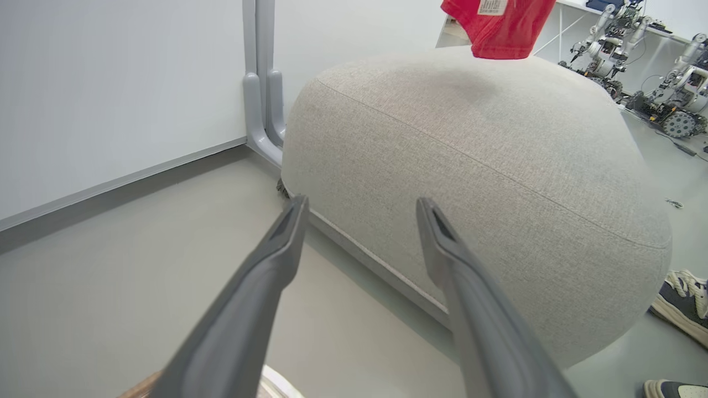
Could you figure out which of the red-and-white fabric garment at (509, 33) and the rounded grey woven seat at (470, 165) is farther away? Tell me briefly.
=> That's the red-and-white fabric garment.
How far away from the viewer does point (510, 45) sit? No need to be exact. Tell me briefly.
=> It's 373mm away.
depth from camera for point (457, 122)
No need to be exact. Tell me briefly.
=> 344mm from the camera.
Point (625, 32) is how far from the camera? No need to be exact. Tell me briefly.
=> I'd estimate 2245mm.
point (265, 170) or point (53, 226) nearer to camera
Tell me briefly.
=> Point (53, 226), it seems.
please estimate depth for point (159, 124)
No need to be exact. Tell me briefly.
=> That's 512mm.
Give me the direct distance from the red-and-white fabric garment at (509, 33) to the rounded grey woven seat at (470, 165). No need to be exact. Tell me briefly.
=> Close to 208mm.
